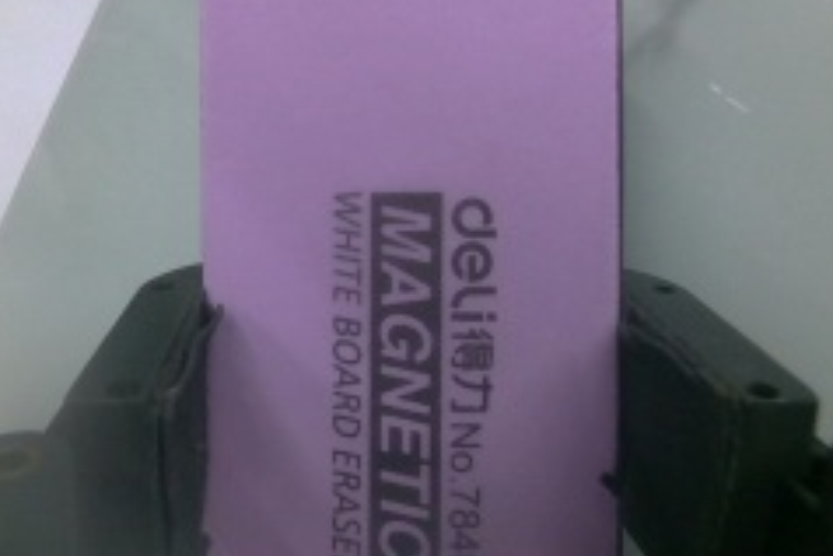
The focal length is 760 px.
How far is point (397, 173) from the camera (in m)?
0.090
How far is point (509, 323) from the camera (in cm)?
8.9
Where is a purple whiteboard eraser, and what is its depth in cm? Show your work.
Position in the image: (411, 40)
Endpoints: (222, 307), (617, 307)
Apparent span = 617 − 222 = 395 px
Physical span ≈ 4.7 cm
Depth = focal length × physical span / apparent span = 760 × 4.7 / 395 = 9.0 cm
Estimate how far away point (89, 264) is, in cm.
19.7
